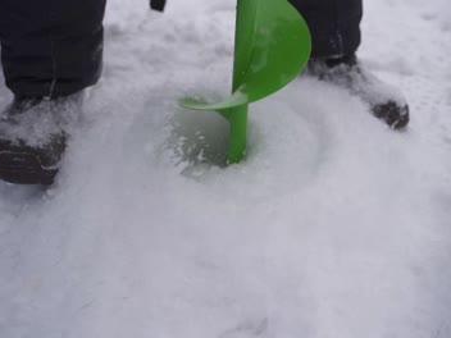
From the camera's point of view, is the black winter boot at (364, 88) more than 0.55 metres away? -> yes
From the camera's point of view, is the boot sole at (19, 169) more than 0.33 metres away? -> yes
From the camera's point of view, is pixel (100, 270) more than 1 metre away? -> no
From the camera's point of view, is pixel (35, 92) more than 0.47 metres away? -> yes
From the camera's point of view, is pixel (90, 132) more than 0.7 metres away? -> yes
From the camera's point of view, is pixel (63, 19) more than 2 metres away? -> no
